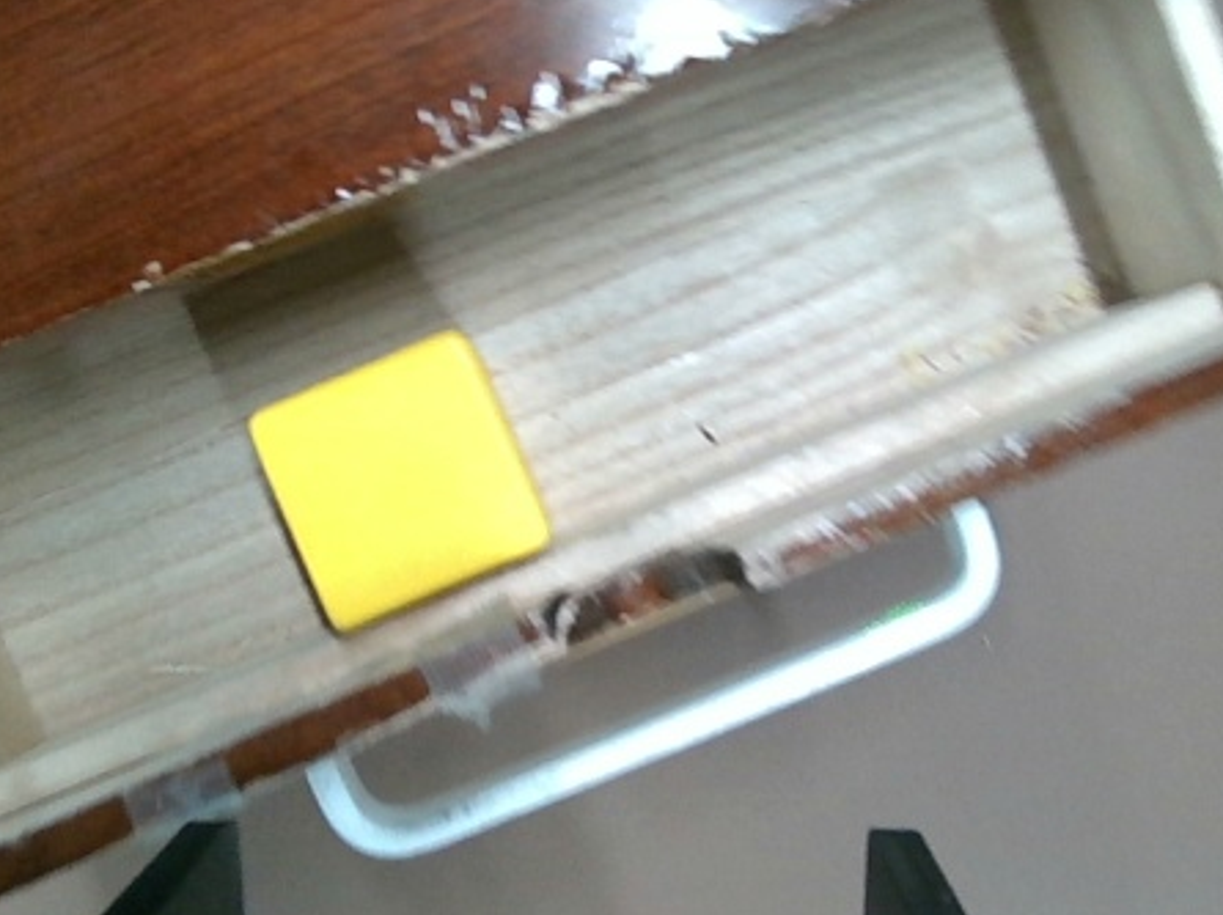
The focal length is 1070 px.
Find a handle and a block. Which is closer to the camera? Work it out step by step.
Handle: at (685, 715), depth ≈ 30.7 cm
Block: at (399, 482), depth ≈ 22.3 cm
Compare the depths: 22.3 < 30.7
Closer to the camera: block
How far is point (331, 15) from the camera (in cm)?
18.6
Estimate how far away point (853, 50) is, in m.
0.27
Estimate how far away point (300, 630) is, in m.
0.27
